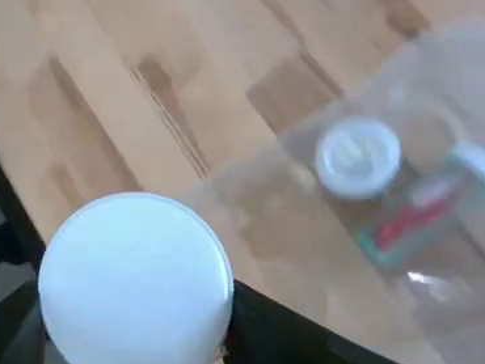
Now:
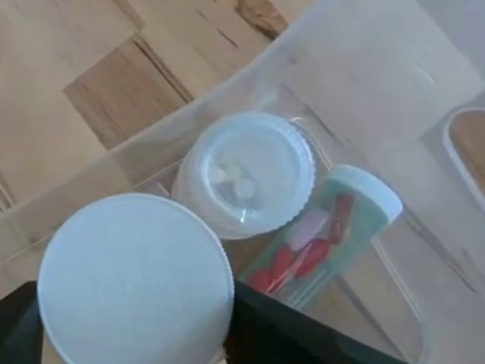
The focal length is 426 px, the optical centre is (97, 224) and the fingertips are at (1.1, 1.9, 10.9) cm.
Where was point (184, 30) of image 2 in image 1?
[338, 41]
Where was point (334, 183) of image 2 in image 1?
[454, 158]
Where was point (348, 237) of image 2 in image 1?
[466, 197]
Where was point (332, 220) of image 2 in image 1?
[453, 185]
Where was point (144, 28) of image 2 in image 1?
[306, 41]
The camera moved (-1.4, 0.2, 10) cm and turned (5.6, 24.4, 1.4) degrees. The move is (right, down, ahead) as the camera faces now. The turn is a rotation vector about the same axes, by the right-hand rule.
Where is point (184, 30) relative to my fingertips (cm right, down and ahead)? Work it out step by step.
Match in image 1: (338, 41)
Lens distortion: small
With the camera's turn undone = (338, 41) rotated by (-5.6, -24.4, -1.4) degrees = (128, 105)
Parallax in y = 105 - 30 = 75 px
Pixels from centre = 105 - 224 = -119 px
Depth = (focal length * move down - pixels from centre * move ahead) / parallax = (426 * 0.2 - (-119) * 10) / 75 = (85.2 - (-1190)) / 75 = 1275.2 / 75 = 17.0 cm
Right of the camera = (x - centre x) * depth / focal length = (184 - 97) * 17.0 / 426 = 3.5 cm
Down from the camera = (y - centre y) * depth / focal length = (30 - 224) * 17.0 / 426 = -7.7 cm
Offset = (right, down, depth) - fingertips = (3.5, -7.7, 17.0) - (1.1, 1.9, 10.9) = (2.4, -9.6, 6.1) cm
Between the fingers? no
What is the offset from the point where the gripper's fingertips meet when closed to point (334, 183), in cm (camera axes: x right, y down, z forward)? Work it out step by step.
Match in image 1: (454, 158)
Lens distortion: small
With the camera's turn undone = (454, 158) rotated by (-5.6, -24.4, -1.4) degrees = (213, 205)
Parallax in x = 213 - 334 = -121 px
Pixels from centre = 213 - 97 = 116 px
Depth = (focal length * move right - pixels from centre * move ahead) / parallax = (426 * (-1.4) - 116 * 10) / (-121) = (-596.4 - 1160) / (-121) = -1756.4 / (-121) = 14.5 cm
Right of the camera = (x - centre x) * depth / focal length = (334 - 97) * 14.5 / 426 = 8.1 cm
Down from the camera = (y - centre y) * depth / focal length = (183 - 224) * 14.5 / 426 = -1.4 cm
Offset = (right, down, depth) - fingertips = (8.1, -1.4, 14.5) - (1.1, 1.9, 10.9) = (7.0, -3.3, 3.6) cm
Between the fingers? no
